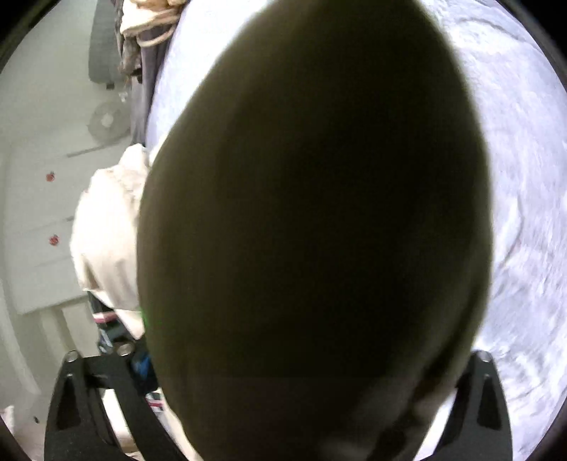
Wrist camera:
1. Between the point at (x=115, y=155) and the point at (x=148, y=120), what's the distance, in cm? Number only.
157
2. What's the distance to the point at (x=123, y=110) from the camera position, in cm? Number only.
147
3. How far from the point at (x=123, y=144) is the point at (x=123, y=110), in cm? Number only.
38
